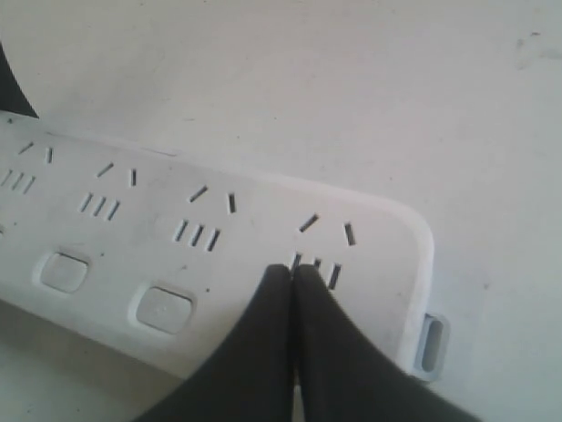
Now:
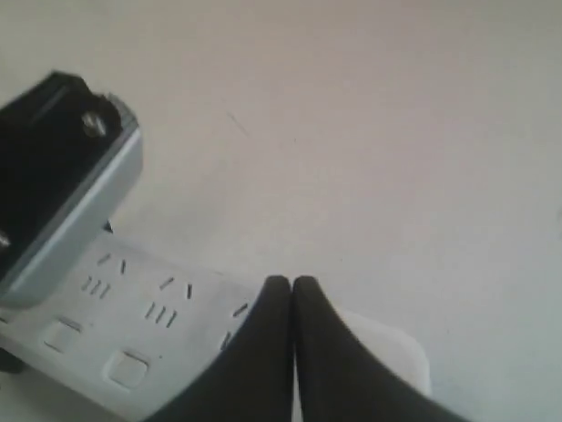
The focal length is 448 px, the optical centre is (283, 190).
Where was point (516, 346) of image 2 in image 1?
[472, 179]
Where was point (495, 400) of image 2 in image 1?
[447, 235]
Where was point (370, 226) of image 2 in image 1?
[312, 69]
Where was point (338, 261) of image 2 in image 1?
[276, 110]
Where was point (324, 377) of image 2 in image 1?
on the gripper
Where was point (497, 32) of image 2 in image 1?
out of view
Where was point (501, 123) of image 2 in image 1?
out of view
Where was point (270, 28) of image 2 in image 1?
out of view
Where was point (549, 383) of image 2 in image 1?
[508, 213]
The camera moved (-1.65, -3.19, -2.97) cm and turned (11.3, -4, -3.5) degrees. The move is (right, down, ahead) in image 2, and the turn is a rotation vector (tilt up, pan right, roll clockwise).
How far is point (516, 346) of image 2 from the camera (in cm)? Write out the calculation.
Match in image 1: (472, 179)
Lens distortion: small
Without the rotation = (472, 179) rotated by (-11.3, 4, 3.5) degrees = (511, 283)
Shift in y = 283 - 346 = -63 px
Pixels from centre = 283 - 190 = 93 px
Depth = (focal length · move down - pixels from centre · move ahead) / shift = (448 · (-3.19) - 93 · (-2.97)) / (-63) = (-1429.12 - (-276.21)) / (-63) = -1152.91 / (-63) = 18.3 cm
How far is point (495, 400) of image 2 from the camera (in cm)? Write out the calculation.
Match in image 1: (447, 235)
Lens distortion: small
Without the rotation = (447, 235) rotated by (-11.3, 4, 3.5) degrees = (486, 342)
Shift in y = 342 - 400 = -58 px
Pixels from centre = 342 - 190 = 152 px
Depth = (focal length · move down - pixels from centre · move ahead) / shift = (448 · (-3.19) - 152 · (-2.97)) / (-58) = (-1429.12 - (-451.44)) / (-58) = -977.68 / (-58) = 16.9 cm
